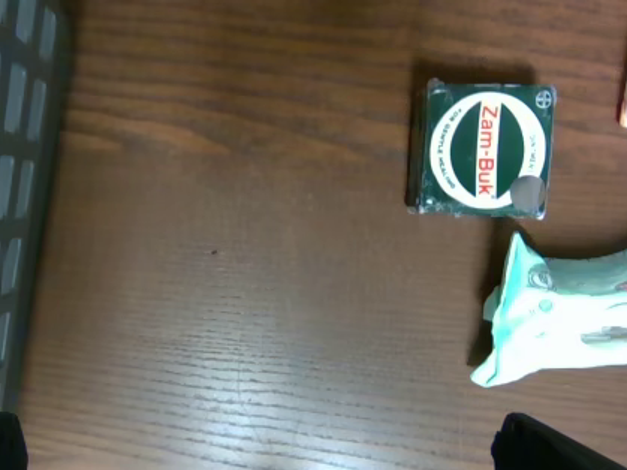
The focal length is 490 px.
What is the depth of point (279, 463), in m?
0.282
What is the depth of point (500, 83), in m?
0.253
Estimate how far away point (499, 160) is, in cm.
23.2
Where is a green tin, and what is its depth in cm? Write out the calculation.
Location: (482, 142)
Opposite edges: (412, 144), (550, 153)
Size in pixels = sqrt((550 - 412)^2 + (153 - 144)^2) = 138 px
Physical size ≈ 6.4 cm
Distance from the camera = focal length * physical size / size in pixels = 490 * 6.4 / 138 = 22.7 cm
